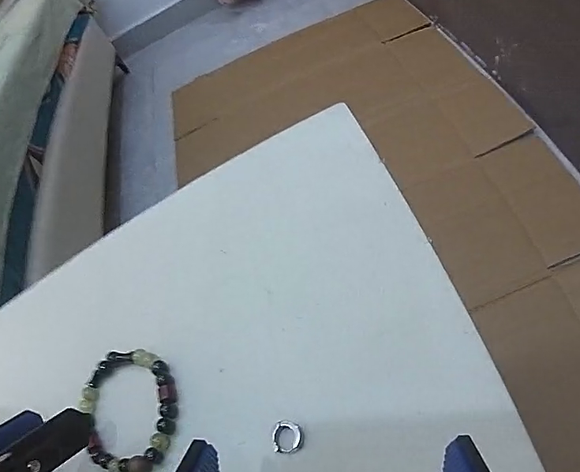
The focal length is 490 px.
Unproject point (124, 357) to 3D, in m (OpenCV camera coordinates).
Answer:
(-0.086, 0.059, 0.232)

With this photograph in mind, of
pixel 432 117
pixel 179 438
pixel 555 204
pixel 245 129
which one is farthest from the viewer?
pixel 245 129

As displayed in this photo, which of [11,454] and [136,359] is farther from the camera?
[136,359]

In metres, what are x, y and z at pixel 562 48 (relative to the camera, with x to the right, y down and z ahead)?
(0.377, -0.288, 0.582)

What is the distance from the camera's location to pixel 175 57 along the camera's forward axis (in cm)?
148.2

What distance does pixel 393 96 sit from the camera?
3.136 ft

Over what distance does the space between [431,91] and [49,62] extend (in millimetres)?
838

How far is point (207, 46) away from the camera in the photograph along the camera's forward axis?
1.431 m

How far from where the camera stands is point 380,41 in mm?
1096

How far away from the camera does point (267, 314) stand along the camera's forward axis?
8.44 inches

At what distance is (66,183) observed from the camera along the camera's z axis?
844mm

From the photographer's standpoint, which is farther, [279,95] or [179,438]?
[279,95]

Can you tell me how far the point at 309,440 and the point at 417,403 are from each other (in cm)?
4.4

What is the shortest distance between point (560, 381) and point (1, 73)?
1077 mm

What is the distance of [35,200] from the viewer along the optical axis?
74.0cm

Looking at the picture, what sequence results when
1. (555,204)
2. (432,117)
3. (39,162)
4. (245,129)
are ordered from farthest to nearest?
(245,129) > (432,117) > (39,162) > (555,204)

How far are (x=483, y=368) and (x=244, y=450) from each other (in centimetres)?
10.0

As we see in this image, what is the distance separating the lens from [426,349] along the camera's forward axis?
0.174 metres

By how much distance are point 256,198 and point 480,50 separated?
2.687 ft

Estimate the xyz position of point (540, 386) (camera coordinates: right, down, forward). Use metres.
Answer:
(0.318, 0.183, 0.535)

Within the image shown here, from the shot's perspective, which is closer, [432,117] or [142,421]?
[142,421]

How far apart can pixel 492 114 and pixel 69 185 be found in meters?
0.794

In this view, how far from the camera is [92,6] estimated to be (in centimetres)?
142.2
